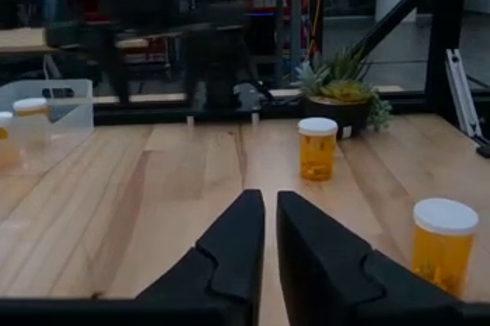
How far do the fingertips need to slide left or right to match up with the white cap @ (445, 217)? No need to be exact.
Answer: Best guess: 15 centimetres right.
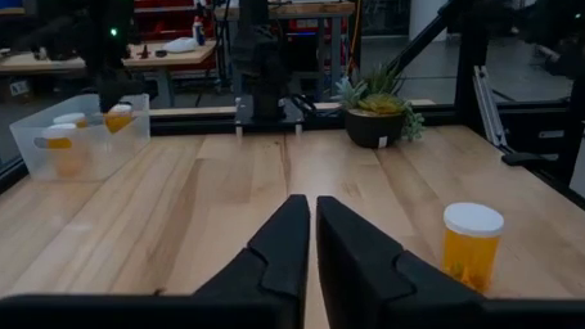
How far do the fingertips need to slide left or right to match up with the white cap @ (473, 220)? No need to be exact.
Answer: Best guess: 15 centimetres right.
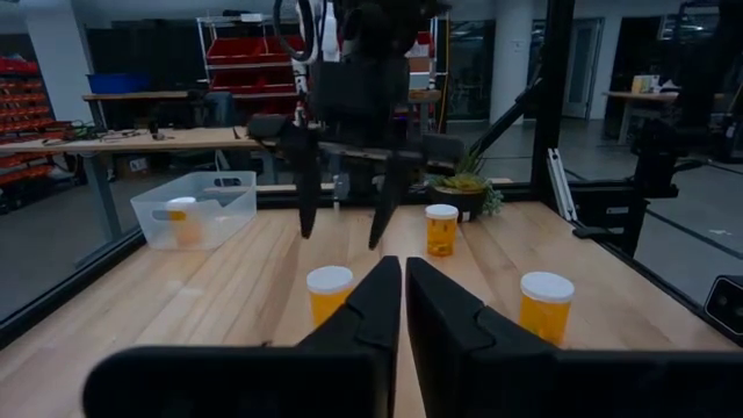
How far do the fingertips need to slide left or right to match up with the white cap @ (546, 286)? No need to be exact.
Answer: Best guess: 15 centimetres right.
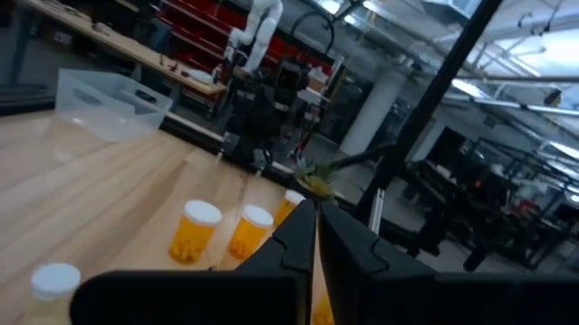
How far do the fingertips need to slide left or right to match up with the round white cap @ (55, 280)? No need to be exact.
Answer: Best guess: 17 centimetres left.
